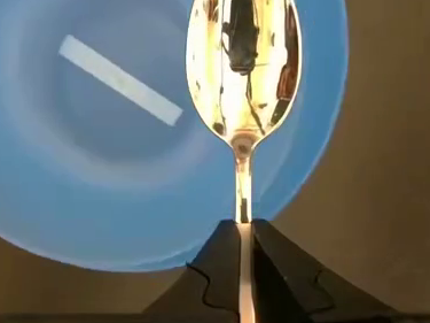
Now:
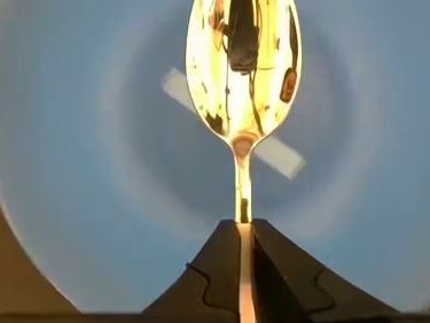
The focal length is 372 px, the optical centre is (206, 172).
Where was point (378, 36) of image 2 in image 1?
hidden
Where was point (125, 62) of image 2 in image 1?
[25, 30]
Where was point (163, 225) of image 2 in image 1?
[69, 170]
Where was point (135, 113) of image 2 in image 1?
[38, 75]
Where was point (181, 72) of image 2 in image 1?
[77, 39]
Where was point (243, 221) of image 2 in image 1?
on the gripper
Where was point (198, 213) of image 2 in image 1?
[100, 159]
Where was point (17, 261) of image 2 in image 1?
out of view
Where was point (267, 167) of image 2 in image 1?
[156, 118]
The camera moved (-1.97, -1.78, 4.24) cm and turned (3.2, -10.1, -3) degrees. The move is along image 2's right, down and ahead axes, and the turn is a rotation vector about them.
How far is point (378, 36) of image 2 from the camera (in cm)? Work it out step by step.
In image 1: hidden, so can't triangulate
Estimated depth ≈ 16.6 cm
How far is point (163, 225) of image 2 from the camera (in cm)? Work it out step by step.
In image 1: (69, 170)
Lens distortion: small
Corrected for the turn = (69, 170) rotated by (-3.2, 10.1, 3) degrees = (139, 185)
Disparity in y = 185 − 225 = -40 px
Pixels from centre = 185 − 172 = 13 px
Depth = (focal length × move down − pixels from centre × move ahead) / disparity = (372 × (-1.78) − 13 × 4.24) / (-40) = (-662.16 − 55.12) / (-40) = -717.28 / (-40) = 17.9 cm
